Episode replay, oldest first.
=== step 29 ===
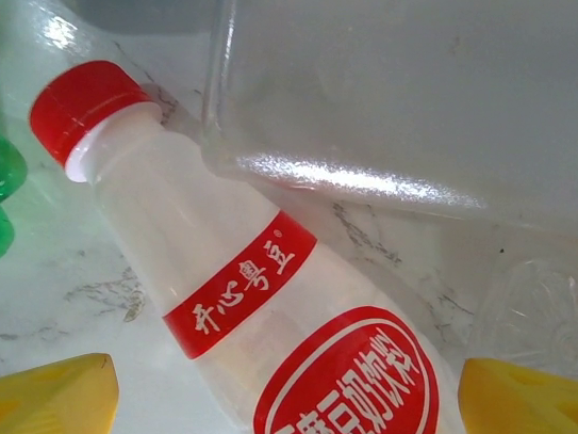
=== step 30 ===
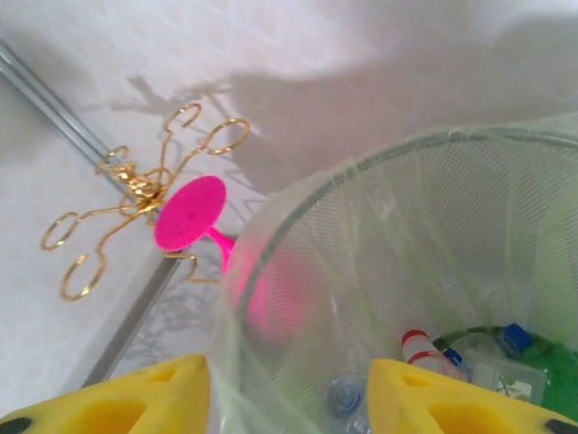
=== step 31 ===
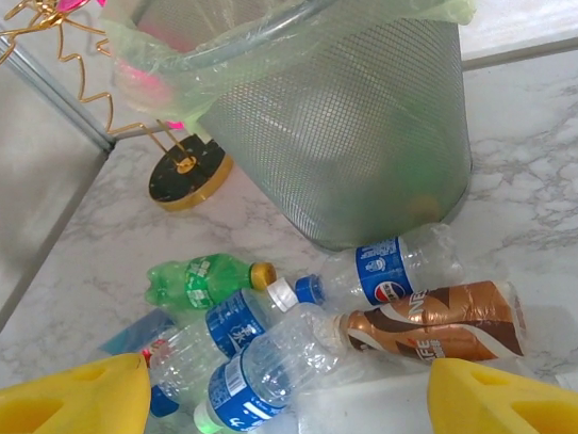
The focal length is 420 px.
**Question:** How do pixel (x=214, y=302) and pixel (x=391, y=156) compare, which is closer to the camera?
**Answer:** pixel (x=391, y=156)

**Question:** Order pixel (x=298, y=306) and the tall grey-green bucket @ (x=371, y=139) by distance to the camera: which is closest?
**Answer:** the tall grey-green bucket @ (x=371, y=139)

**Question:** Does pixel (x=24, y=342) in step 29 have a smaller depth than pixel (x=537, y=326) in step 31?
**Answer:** yes

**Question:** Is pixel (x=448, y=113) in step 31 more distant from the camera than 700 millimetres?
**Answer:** no

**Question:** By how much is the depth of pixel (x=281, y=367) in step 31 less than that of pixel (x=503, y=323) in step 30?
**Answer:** 104 millimetres

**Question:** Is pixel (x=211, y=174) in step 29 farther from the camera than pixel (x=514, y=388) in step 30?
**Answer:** no

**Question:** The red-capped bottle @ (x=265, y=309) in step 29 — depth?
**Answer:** 94 millimetres

